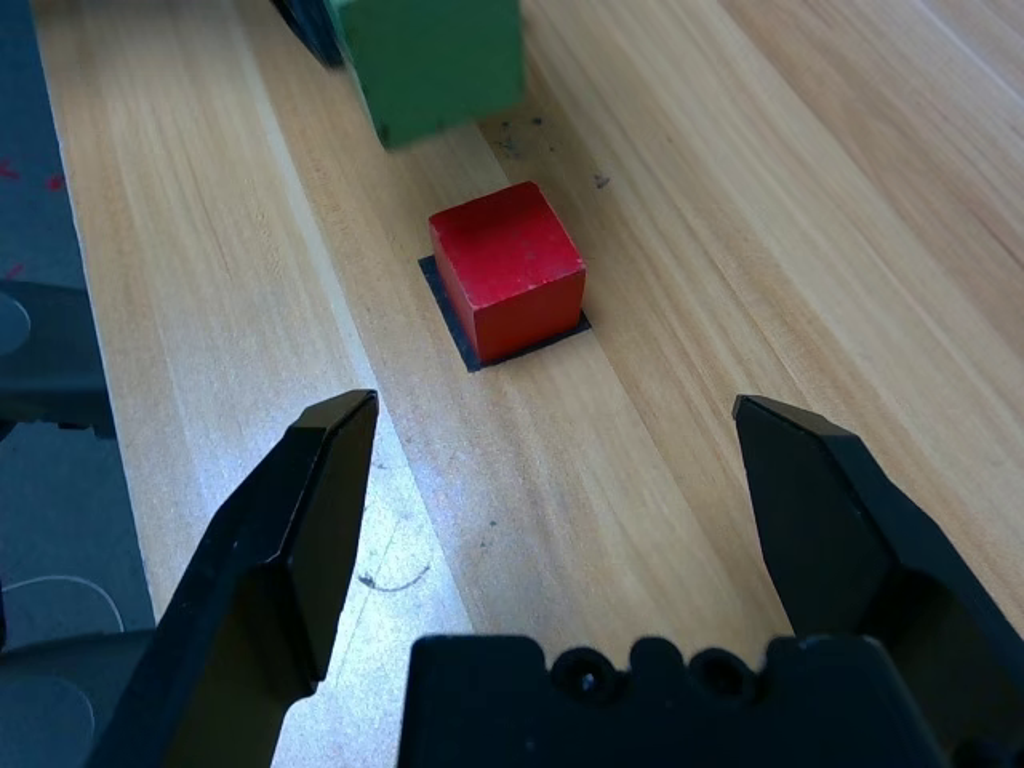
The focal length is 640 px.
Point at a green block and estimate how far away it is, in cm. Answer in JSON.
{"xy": [436, 63], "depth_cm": 14.7}
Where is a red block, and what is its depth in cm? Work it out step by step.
Location: (509, 264)
Edge pixels: (481, 198), (541, 340)
Size in pixels = sqrt((541 - 481)^2 + (340 - 198)^2) = 154 px
Real size ≈ 5.4 cm
Depth = focal length * real size / size in pixels = 640 * 5.4 / 154 = 22.4 cm
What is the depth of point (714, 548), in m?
0.204
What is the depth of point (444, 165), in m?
0.272
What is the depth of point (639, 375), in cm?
23.0
